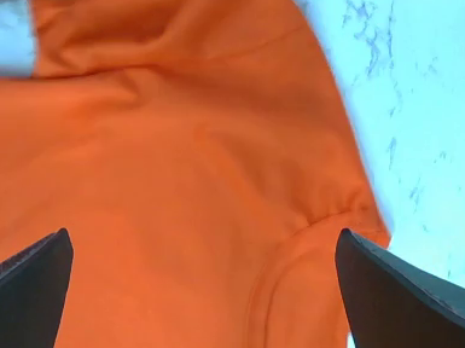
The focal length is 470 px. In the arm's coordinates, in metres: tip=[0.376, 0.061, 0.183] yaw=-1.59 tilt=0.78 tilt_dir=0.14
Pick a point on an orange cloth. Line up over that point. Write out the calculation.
Orange cloth: pixel (176, 132)
Spot straight below the gripper: (243, 185)
Gap right in the image ≈ -0.044 m
Gap up in the image ≈ 0.036 m
Image right, in the arm's axes = (cos(yaw), sin(yaw)) = (cos(-1.59), sin(-1.59)) = (-0.019, -1.000)
Image up, in the arm's axes = (-sin(yaw), cos(yaw)) = (1.000, -0.019)
Move = gap right · image right + gap up · image up = -0.044 · (-0.019, -1.000) + 0.036 · (1.000, -0.019) = (0.037, 0.043) m
New position = tip + move = (0.376, 0.061) + (0.037, 0.043) = (0.413, 0.104) m
Distance to move = √(0.037² + 0.043²) = 0.057 m
Already lined up (within 0.02 m)? 0.057 ≥ 0.02, so no
